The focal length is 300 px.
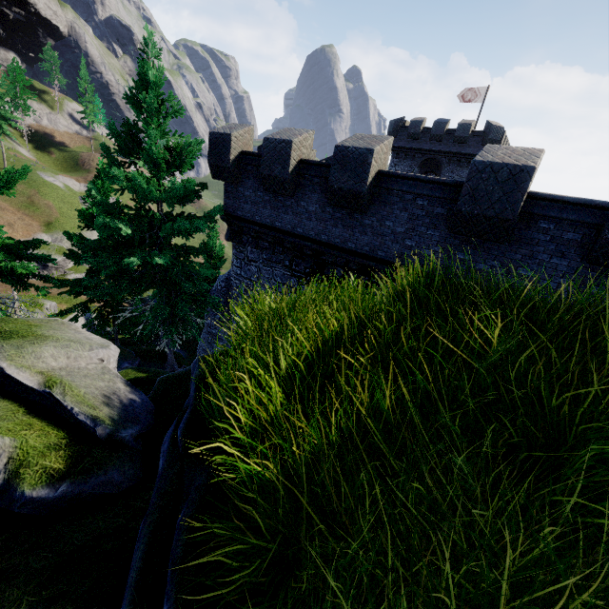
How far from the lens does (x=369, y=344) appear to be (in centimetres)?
270

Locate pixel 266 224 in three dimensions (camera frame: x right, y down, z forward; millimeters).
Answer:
(-1520, -3251, 12312)

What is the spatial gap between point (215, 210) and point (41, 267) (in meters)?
32.9

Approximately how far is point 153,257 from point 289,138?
6366 mm

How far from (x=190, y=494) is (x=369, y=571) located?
1484 mm

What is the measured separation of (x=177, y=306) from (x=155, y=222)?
134 inches

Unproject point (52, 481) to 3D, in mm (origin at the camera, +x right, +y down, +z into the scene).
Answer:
(-2531, 1785, 3062)

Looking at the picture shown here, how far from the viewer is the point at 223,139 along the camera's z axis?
39.2 feet

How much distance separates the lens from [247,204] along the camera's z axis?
12.7 metres

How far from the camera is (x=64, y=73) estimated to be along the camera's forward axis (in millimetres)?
74750

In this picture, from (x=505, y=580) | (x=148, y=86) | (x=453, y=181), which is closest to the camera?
(x=505, y=580)

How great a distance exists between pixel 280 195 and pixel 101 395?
950cm

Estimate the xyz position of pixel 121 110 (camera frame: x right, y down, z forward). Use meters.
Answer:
(-47.11, -49.80, 78.31)

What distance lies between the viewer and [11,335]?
13.6 ft

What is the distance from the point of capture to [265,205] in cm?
1221

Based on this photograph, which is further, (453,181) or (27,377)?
(453,181)

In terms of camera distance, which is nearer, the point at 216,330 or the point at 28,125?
the point at 216,330

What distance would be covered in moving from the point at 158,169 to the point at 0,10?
8843cm

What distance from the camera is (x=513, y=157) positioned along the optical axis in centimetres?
730

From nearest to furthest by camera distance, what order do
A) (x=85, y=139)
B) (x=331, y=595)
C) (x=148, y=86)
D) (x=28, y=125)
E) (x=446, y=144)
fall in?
(x=331, y=595), (x=148, y=86), (x=446, y=144), (x=28, y=125), (x=85, y=139)

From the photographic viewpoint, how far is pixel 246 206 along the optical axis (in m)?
12.8

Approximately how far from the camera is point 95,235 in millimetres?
46125

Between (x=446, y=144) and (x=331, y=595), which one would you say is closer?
(x=331, y=595)
